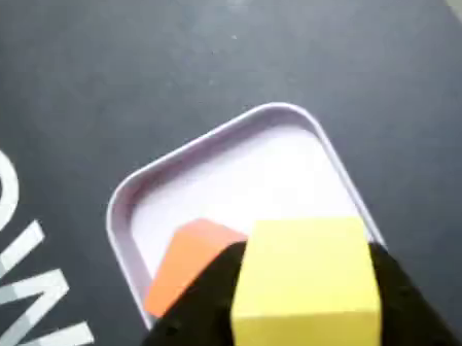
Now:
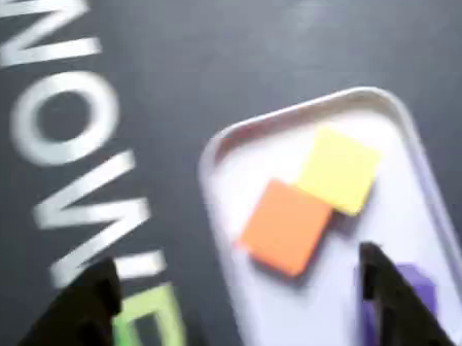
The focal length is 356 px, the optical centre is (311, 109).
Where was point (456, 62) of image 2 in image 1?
[370, 53]
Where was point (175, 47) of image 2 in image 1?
[63, 100]
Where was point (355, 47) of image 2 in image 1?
[257, 60]
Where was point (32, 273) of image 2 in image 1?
out of view
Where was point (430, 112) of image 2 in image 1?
[351, 115]
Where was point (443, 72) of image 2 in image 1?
[358, 67]
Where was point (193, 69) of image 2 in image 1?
[86, 120]
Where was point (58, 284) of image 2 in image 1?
out of view
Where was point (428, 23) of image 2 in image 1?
[333, 16]
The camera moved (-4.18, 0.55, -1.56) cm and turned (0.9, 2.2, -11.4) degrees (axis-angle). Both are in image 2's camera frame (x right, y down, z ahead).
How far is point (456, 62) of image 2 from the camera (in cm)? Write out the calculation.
Match in image 1: (370, 53)
Lens distortion: small
Corrected for the turn = (370, 53) rotated by (-0.9, -2.2, 11.4) degrees = (365, 70)
Disparity in x = 365 - 456 = -91 px
Pixels from centre = 365 - 311 = 54 px
Depth = (focal length * move right - pixels from centre * move ahead) / disparity = (356 * (-4.18) - 54 * (-1.56)) / (-91) = (-1488.08 - (-84.24)) / (-91) = -1403.84 / (-91) = 15.4 cm
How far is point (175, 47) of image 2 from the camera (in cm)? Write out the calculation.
Match in image 1: (63, 100)
Lens distortion: small
Corrected for the turn = (63, 100) rotated by (-0.9, -2.2, 11.4) degrees = (49, 54)
Disparity in x = 49 - 175 = -126 px
Pixels from centre = 49 - 311 = -262 px
Depth = (focal length * move right - pixels from centre * move ahead) / disparity = (356 * (-4.18) - (-262) * (-1.56)) / (-126) = (-1488.08 - 408.72) / (-126) = -1896.8 / (-126) = 15.1 cm
